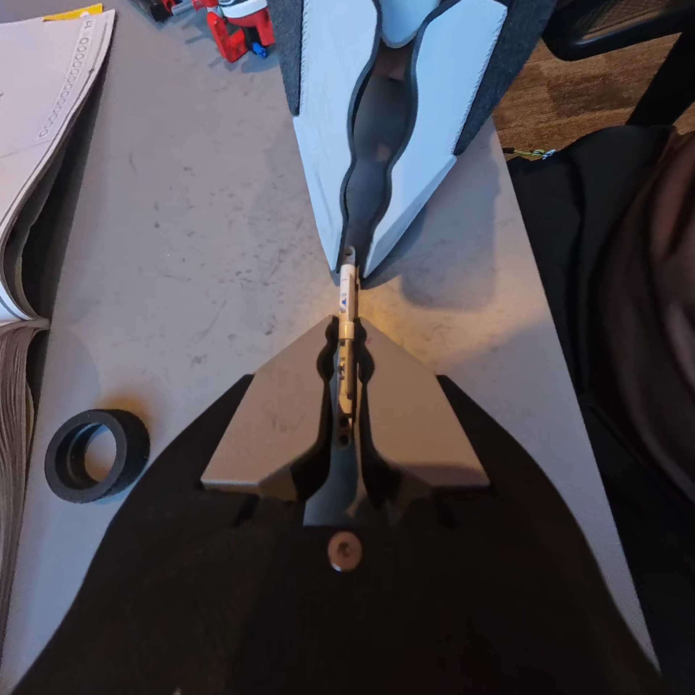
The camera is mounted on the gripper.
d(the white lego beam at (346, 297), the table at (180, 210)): 5.0 in
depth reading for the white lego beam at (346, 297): 5.5 in
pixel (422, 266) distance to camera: 6.3 in
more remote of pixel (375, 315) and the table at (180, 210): the table at (180, 210)
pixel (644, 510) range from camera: 8.1 in
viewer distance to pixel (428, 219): 6.5 in
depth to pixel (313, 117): 4.3 in
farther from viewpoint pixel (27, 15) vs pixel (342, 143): pixel (27, 15)
